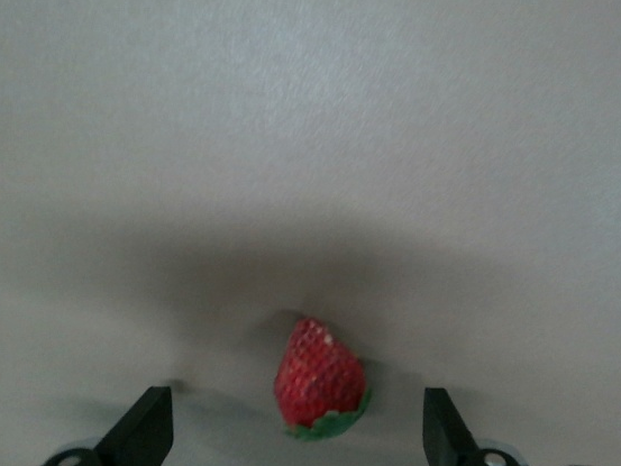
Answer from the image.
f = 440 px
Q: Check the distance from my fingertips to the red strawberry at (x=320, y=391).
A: The red strawberry at (x=320, y=391) is 0.039 meters away.
